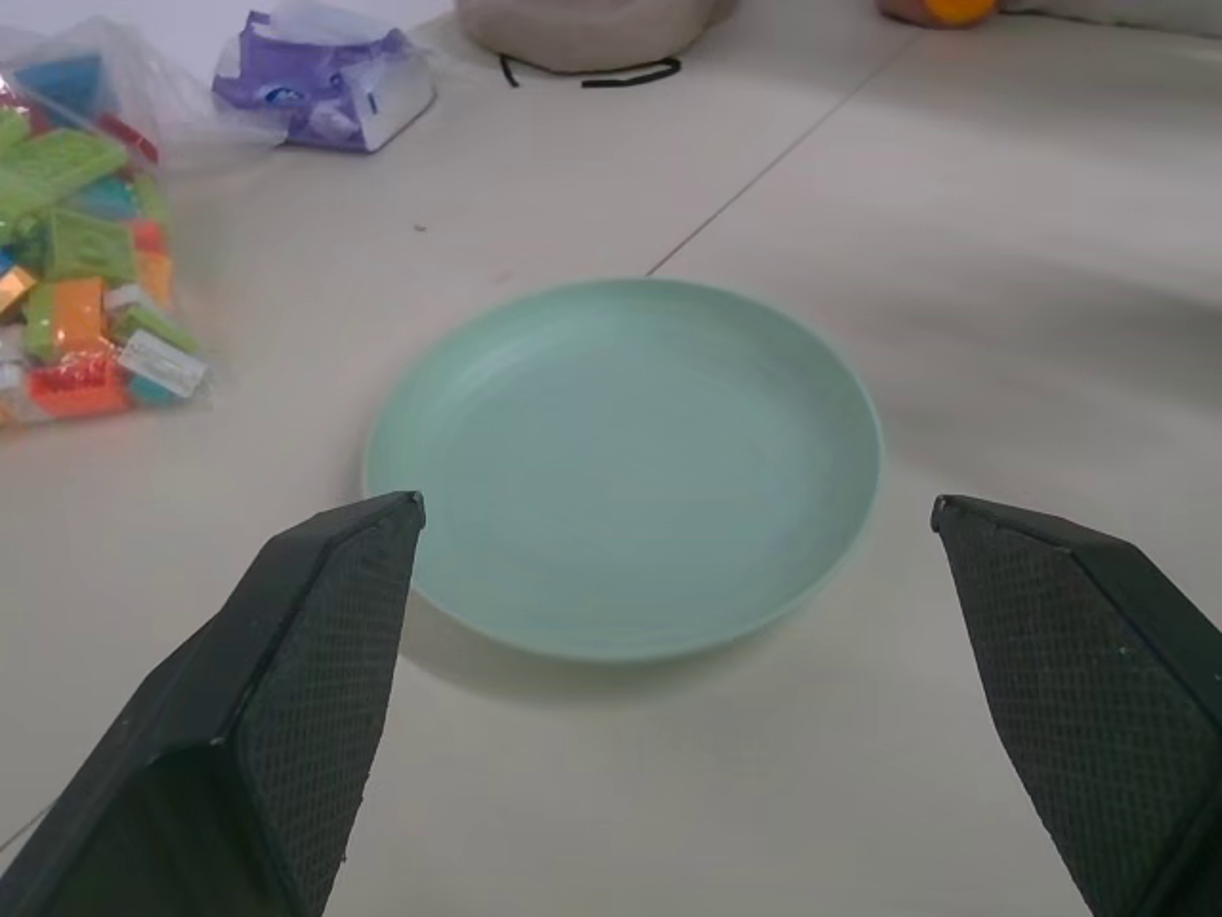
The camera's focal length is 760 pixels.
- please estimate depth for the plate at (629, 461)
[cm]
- 29.9 centimeters
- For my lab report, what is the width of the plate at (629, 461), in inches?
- 7.6 inches
